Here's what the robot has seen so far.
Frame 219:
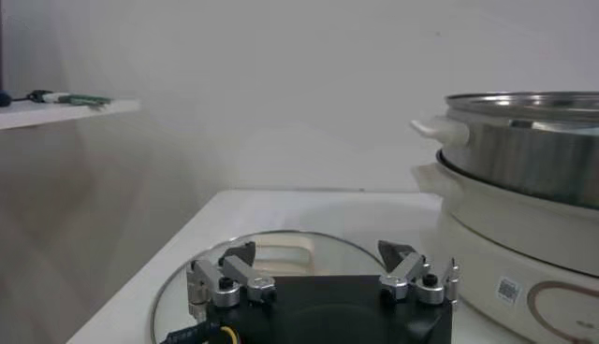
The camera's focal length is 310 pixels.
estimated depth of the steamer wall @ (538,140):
0.24m
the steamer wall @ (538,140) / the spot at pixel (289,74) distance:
0.47m
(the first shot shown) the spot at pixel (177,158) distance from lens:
0.70m
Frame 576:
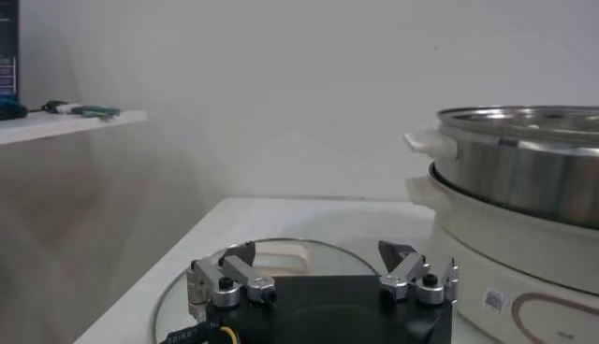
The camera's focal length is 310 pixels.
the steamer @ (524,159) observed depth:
0.25m
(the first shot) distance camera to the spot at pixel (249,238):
0.49m
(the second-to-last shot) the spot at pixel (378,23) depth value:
0.58m
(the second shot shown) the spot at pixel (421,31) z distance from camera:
0.59m
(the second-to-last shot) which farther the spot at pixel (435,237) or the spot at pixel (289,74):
the spot at pixel (289,74)
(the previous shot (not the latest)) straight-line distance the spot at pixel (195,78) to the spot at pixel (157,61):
0.08m
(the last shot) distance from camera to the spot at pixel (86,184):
0.77m
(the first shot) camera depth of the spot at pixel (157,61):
0.64m
